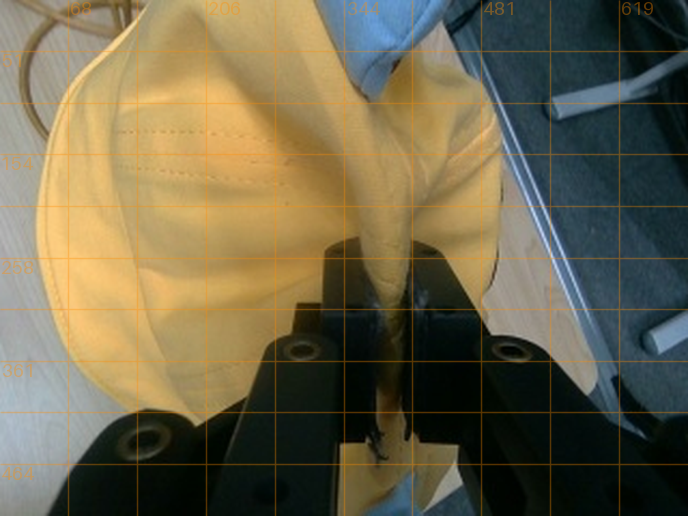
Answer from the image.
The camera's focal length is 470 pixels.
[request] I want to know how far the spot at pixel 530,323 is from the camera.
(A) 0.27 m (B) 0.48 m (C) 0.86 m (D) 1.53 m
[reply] (B) 0.48 m
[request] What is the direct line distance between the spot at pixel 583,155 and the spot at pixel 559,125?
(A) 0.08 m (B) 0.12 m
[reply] (B) 0.12 m
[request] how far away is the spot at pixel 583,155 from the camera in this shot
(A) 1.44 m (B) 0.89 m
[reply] (A) 1.44 m
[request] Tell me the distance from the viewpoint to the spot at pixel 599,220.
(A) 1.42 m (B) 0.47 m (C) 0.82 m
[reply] (A) 1.42 m
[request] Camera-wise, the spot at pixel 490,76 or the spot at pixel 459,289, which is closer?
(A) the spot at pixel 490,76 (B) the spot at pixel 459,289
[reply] (B) the spot at pixel 459,289
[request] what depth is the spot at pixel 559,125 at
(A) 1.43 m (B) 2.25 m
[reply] (A) 1.43 m
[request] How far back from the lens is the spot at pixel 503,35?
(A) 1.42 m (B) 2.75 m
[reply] (A) 1.42 m
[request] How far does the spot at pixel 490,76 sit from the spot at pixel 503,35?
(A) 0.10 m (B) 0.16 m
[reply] (B) 0.16 m
